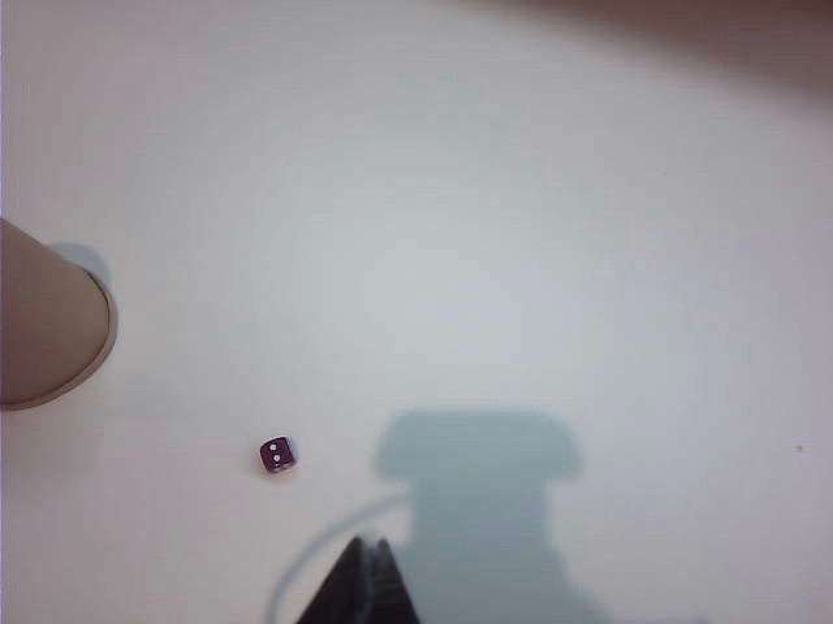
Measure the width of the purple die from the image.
1.3cm.

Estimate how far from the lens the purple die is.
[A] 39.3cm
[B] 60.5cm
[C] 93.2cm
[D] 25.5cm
[D]

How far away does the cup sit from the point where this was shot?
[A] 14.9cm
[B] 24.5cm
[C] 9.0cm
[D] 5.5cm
[B]

